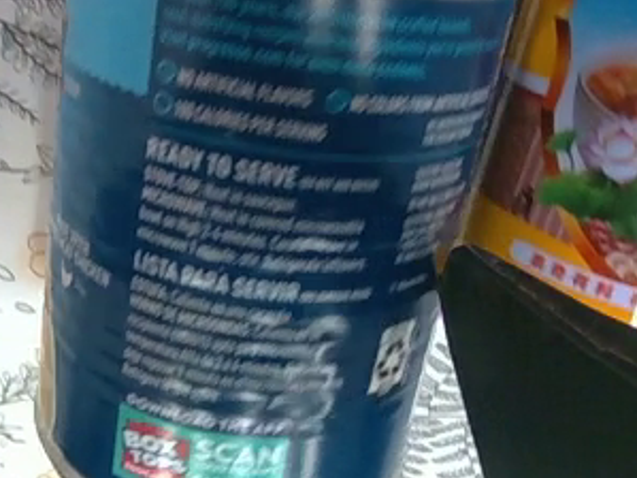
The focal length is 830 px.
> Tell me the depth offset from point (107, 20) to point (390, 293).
2.4 centimeters.
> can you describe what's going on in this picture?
a can with a dark blue label takes up most of the view, with white and teal print on it. to its right there's a colourful yellow package with a flower and a bowl pictured on it, and a black object pokes in at the lower right. everything is on a white surface with a leafy pattern.
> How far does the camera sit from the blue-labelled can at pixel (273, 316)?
14.0 centimeters.
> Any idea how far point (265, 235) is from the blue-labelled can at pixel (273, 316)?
1.5 centimeters.
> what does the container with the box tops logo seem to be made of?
metal, with a printed label
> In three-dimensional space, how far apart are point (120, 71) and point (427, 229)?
5.9 centimeters.
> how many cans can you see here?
there's just one can.
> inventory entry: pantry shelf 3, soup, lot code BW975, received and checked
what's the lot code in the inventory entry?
BW975
